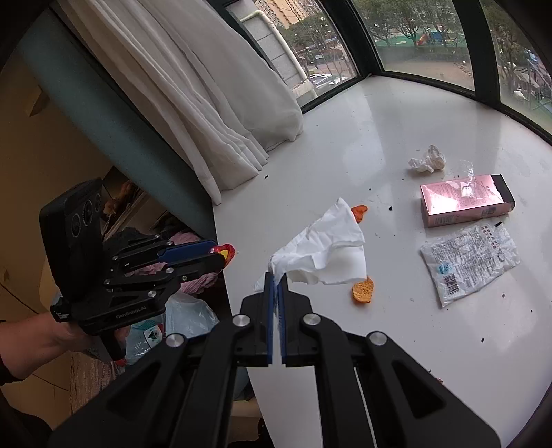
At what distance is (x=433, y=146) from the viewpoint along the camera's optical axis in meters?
0.26

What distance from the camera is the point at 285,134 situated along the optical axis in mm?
581

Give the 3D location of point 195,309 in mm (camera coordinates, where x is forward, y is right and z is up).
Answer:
(315, -131, -137)

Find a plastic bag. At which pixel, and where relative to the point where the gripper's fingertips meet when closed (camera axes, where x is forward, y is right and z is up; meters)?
[186, 317], offset (0.164, -0.139, -0.106)

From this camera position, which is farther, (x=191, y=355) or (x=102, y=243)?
(x=102, y=243)

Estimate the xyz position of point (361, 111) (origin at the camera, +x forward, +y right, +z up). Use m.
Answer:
(0.497, 0.248, 0.330)

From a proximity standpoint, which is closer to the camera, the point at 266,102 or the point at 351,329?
the point at 351,329

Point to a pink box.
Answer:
(466,200)

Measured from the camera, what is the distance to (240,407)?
0.41 m

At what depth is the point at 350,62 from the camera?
0.59m

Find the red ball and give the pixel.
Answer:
[228,253]

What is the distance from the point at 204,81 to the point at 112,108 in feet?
0.90

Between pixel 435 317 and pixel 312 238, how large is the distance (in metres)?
0.21

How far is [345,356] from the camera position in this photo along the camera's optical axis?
0.06 meters

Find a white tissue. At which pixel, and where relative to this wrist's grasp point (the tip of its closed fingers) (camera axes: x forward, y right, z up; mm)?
[328, 248], offset (-14, 29, 25)

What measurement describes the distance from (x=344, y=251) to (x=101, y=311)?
17.0cm

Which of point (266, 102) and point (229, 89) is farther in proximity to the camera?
point (266, 102)

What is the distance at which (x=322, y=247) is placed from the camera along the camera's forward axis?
0.12 metres

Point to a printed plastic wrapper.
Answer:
[469,262]

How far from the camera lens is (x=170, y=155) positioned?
55.5 cm

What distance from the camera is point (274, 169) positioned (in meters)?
0.55

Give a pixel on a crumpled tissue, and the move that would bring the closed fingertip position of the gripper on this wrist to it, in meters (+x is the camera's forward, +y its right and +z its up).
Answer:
(428, 159), offset (0.148, 0.264, 0.154)

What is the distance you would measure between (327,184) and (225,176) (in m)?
0.30
